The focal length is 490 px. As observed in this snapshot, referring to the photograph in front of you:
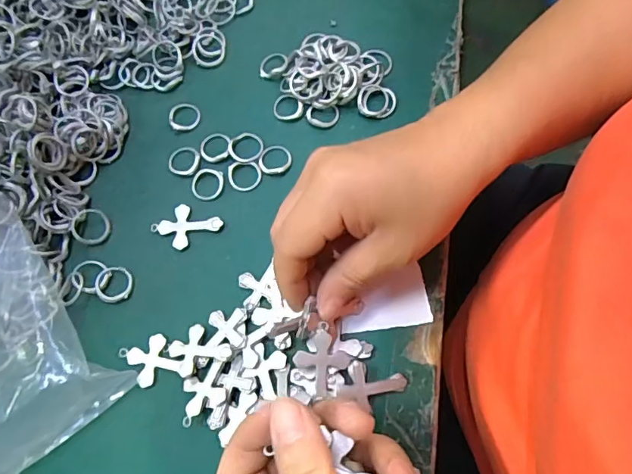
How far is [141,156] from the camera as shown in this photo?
32.4 centimetres

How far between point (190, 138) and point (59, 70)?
100 millimetres

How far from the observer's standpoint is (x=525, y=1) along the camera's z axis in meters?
1.20

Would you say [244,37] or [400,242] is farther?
[244,37]

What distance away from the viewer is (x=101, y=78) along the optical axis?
0.34 meters

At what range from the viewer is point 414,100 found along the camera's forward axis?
1.063ft

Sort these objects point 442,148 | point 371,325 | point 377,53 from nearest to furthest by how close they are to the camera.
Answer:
point 442,148 → point 371,325 → point 377,53

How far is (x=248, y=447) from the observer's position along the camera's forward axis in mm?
193

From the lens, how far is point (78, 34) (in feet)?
1.11

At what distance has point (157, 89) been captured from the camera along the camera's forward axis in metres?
0.34

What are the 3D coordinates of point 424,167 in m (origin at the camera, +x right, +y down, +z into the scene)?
(0.049, -0.031, 0.221)

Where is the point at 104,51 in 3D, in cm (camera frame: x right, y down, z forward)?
(-15.0, -13.1, 34.4)

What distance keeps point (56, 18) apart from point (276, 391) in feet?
0.95

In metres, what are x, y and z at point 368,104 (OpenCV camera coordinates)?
(0.036, -0.089, 0.329)

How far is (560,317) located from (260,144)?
20.4cm

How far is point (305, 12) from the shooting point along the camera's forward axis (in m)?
0.35

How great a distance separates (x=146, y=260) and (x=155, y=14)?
0.19 meters

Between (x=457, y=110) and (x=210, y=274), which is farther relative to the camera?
(x=210, y=274)

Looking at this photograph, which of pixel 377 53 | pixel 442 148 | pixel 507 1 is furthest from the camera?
pixel 507 1

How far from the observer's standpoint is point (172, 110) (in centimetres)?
33.3

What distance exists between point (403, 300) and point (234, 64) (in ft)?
0.67

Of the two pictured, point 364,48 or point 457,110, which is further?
point 364,48

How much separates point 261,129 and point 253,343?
142 mm
